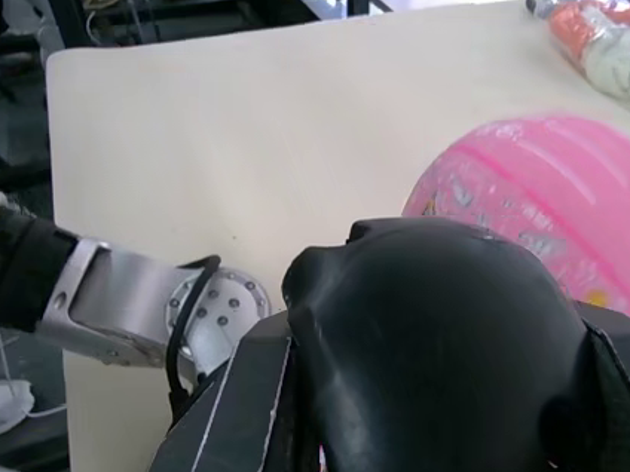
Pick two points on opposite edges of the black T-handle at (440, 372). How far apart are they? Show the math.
True size ≈ 3.7 cm
Edges: (303, 392), (584, 352)
Apparent size = √((584 − 303)² + (392 − 352)²) = 284 px
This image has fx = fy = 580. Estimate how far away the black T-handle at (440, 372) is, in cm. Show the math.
Depth = focal length × true size / apparent size = 580 × 3.7 / 284 = 7.6 cm
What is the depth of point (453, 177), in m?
0.320
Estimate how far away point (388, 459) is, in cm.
6.6
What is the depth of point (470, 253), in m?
0.079
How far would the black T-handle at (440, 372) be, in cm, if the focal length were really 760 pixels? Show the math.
Depth = focal length × true size / apparent size = 760 × 3.7 / 284 = 9.9 cm
